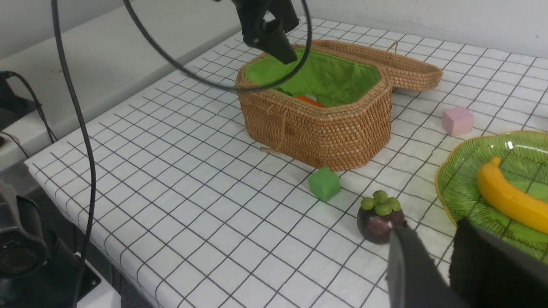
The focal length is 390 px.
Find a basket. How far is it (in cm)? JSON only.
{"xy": [334, 137], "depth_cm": 59.4}
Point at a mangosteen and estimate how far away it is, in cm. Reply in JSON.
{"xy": [381, 217], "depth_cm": 50.4}
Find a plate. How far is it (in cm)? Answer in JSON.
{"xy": [520, 146], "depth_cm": 58.6}
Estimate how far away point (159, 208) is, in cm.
66.4
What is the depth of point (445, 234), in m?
0.524
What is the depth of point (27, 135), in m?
0.926
